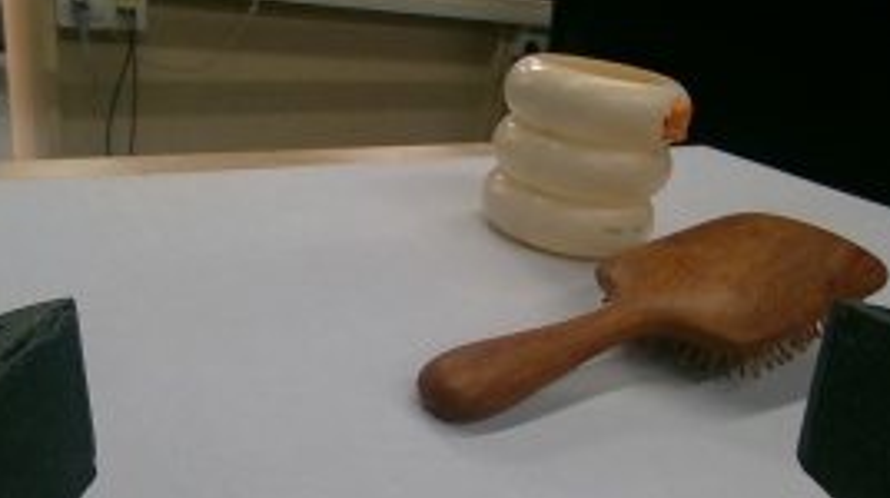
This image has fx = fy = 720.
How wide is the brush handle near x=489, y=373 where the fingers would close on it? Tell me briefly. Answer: The brush handle near x=489, y=373 measures 0.02 m across.
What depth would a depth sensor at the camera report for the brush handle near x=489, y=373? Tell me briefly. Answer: The camera sees the brush handle near x=489, y=373 at a depth of 0.25 m.
